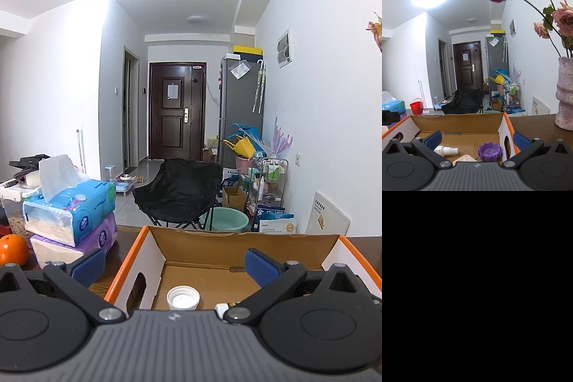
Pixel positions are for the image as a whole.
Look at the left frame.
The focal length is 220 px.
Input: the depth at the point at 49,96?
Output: 2.214 m from the camera.
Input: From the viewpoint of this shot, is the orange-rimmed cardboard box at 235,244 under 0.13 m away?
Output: No.
